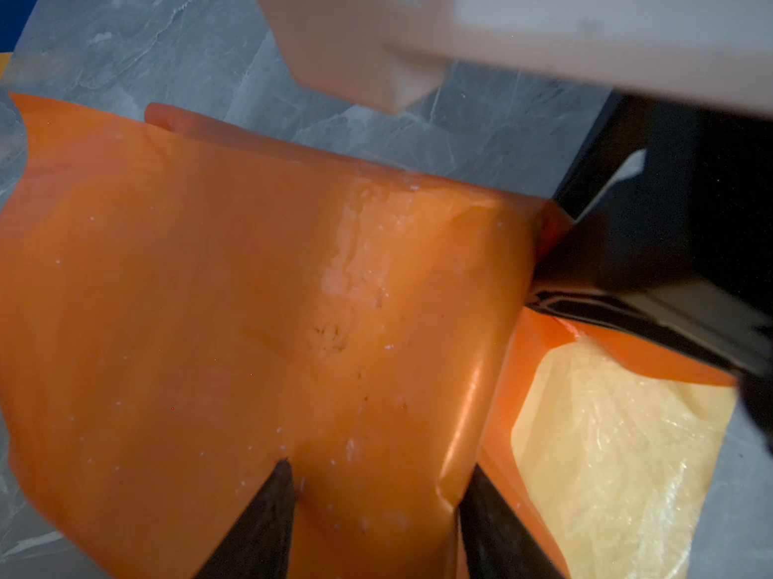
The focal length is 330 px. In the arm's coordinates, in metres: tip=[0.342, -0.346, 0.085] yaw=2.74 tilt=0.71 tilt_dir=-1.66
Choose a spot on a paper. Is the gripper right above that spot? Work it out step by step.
Paper: pixel (223, 309)
Going straight down, the gripper lands at: (380, 481)
Gap right in the image ~ -0.055 m
Gap up in the image ~ 0.048 m
Image right, in the arm's axes = (cos(yaw), sin(yaw)) = (cos(2.74), sin(2.74)) = (-0.920, 0.391)
Image up, in the arm's axes = (-sin(yaw), cos(yaw)) = (-0.391, -0.920)
Move = gap right * image right + gap up * image up = -0.055 * (-0.920, 0.391) + 0.048 * (-0.391, -0.920) = (0.032, -0.066) m
Goal = tip + move = (0.342, -0.346) + (0.032, -0.066) = (0.374, -0.412) m
Distance to move = sqrt(0.032**2 + (-0.066)**2) = 0.073 m
Lined up (within 0.02 m)? 0.073 >= 0.02, so no
